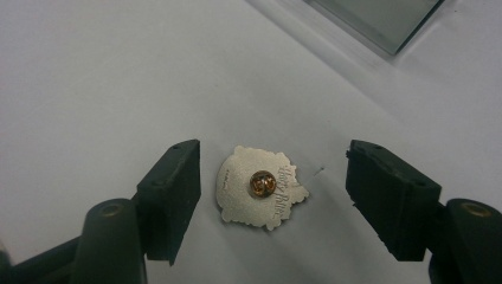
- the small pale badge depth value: 0.111m
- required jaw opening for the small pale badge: 0.041m
